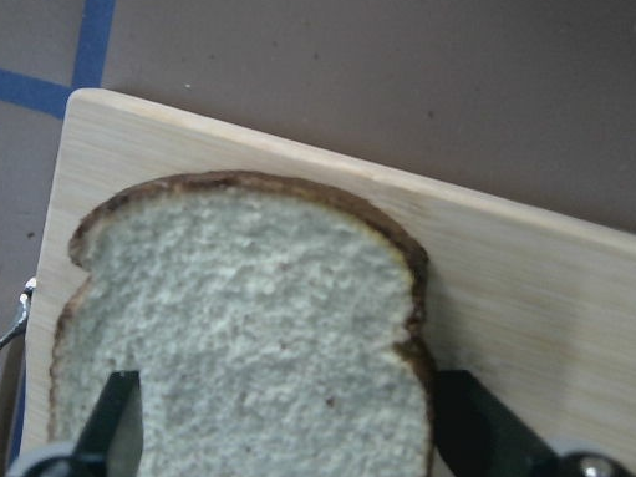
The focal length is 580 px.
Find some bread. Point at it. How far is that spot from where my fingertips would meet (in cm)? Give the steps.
Where the fingertips would meet: at (286, 389), depth ≈ 16.0 cm
Bread: at (259, 295), depth ≈ 13.6 cm
Ahead = object depth - fingertip depth = 13.6 - 16.0 = -2.4 cm
Right of the fingertips ≈ -0.8 cm
Down from the fingertips ≈ -3.1 cm
Total distance = sqrt(ahead^2 + right^2 + down^2) = sqrt((-2.4)^2 + (-0.8)^2 + (-3.1)^2) = 4.0 cm
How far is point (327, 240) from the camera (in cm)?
12.9
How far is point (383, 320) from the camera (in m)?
0.127
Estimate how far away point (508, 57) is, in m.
0.140
